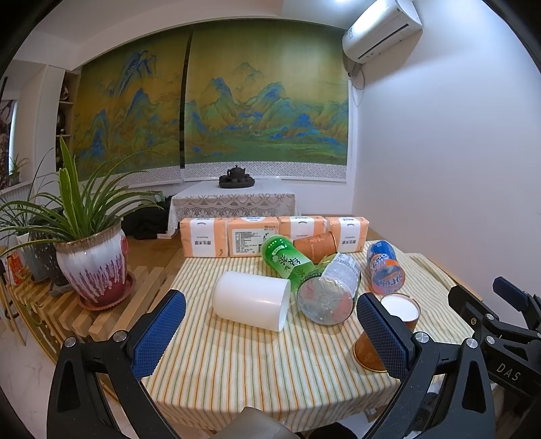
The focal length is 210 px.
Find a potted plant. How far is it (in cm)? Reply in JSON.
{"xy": [93, 220], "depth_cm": 27.7}
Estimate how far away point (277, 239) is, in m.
0.43
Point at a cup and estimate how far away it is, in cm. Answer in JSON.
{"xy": [401, 305], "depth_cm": 19.7}
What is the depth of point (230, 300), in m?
0.26
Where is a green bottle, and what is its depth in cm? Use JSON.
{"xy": [279, 253], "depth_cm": 39.4}
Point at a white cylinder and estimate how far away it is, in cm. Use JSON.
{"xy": [243, 298], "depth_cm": 25.6}
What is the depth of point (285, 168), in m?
1.81
